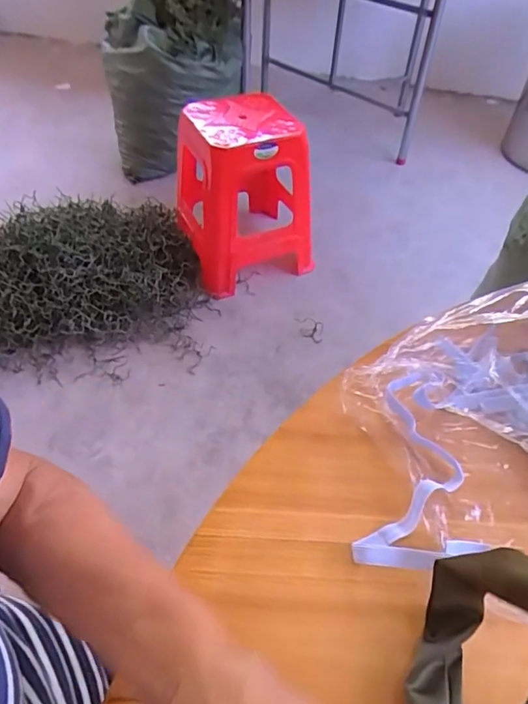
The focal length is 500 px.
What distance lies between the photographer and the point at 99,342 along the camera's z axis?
1.45 meters

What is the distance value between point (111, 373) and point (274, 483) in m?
1.11

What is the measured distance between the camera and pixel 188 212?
5.354ft

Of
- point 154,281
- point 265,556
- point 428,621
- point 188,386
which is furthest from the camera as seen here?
point 154,281

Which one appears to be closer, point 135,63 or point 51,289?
point 51,289

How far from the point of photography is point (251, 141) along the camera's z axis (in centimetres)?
139.9

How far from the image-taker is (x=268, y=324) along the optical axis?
5.046 feet

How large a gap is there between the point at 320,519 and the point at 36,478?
0.19 m

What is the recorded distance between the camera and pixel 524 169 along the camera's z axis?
2.13 m

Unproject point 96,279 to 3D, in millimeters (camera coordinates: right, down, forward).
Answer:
(-491, -211, 1473)

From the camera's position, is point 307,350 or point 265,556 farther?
point 307,350

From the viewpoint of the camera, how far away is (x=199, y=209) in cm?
171.0

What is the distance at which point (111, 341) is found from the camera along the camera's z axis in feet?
4.77

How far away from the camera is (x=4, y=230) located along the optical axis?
151.2 cm

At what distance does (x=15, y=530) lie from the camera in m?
0.30

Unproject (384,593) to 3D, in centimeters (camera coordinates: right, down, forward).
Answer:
(7.6, 15.2, 31.7)

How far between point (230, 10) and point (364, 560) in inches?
88.10

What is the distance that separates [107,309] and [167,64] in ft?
3.29

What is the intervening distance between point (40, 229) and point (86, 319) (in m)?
0.34

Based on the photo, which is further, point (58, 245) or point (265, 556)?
point (58, 245)

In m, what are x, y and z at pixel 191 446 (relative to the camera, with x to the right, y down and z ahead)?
(-0.176, 0.229, 1.222)

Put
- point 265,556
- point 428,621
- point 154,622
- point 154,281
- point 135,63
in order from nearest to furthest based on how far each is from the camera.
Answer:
1. point 154,622
2. point 428,621
3. point 265,556
4. point 154,281
5. point 135,63

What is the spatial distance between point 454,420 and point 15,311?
132.1cm
